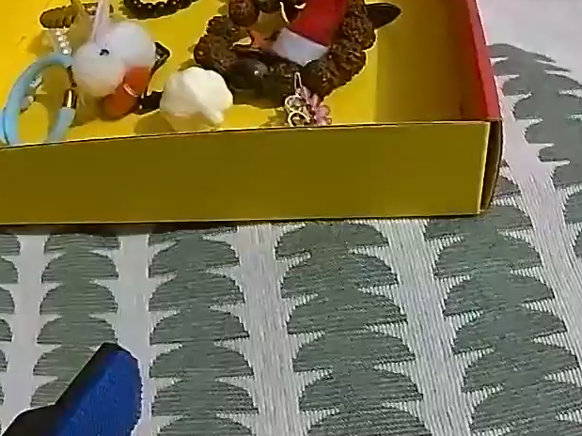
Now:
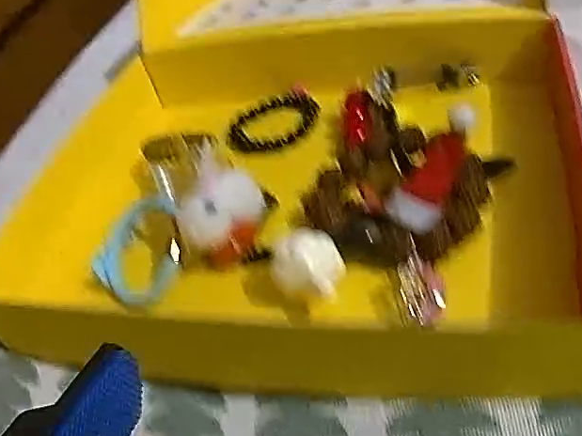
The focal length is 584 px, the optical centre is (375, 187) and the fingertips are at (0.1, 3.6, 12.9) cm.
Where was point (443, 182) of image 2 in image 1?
[328, 21]
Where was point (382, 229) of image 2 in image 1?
[269, 66]
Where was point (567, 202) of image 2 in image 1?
[451, 45]
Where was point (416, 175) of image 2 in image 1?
[302, 16]
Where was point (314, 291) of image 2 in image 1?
[203, 120]
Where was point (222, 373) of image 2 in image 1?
[114, 212]
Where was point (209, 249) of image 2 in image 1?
[102, 95]
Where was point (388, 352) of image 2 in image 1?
[273, 159]
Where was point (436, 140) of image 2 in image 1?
out of view
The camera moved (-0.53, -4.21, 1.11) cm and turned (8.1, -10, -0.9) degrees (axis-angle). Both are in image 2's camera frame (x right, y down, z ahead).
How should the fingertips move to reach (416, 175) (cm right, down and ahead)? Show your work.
In image 1: (302, 16)
Lens distortion: too large to triangulate
Depth by eye ≈ 29.5 cm
Right of the camera = (x − centre x) × depth / focal length = (416 − 375) × 29.5 / 584 = 2.1 cm
Down from the camera = (y − centre y) × depth / focal length = (175 − 187) × 29.5 / 584 = -0.6 cm
From the fingertips = (right, down, depth) − fingertips = (2.1, -0.6, 29.5) − (0.1, 3.6, 12.9) = (2.0, -4.2, 16.6) cm
Between the fingers? no
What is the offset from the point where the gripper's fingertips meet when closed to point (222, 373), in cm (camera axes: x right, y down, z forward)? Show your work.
In image 1: (114, 212)
Lens distortion: too large to triangulate
Depth by eye ≈ 25.1 cm
Right of the camera ≈ -7.0 cm
Down from the camera ≈ 8.5 cm
From the fingertips = (right, down, depth) − fingertips = (-7.0, 8.5, 25.1) − (0.1, 3.6, 12.9) = (-7.1, 4.9, 12.2) cm
Between the fingers? no
